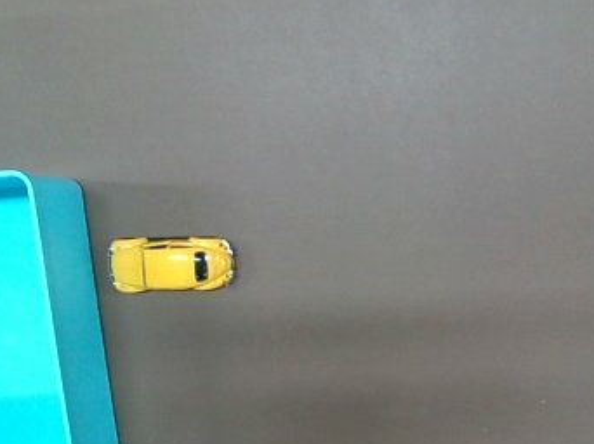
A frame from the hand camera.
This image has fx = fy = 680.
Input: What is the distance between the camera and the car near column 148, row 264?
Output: 56.7 cm
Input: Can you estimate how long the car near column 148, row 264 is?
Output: 10.6 cm
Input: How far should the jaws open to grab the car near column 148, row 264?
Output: 4.3 cm
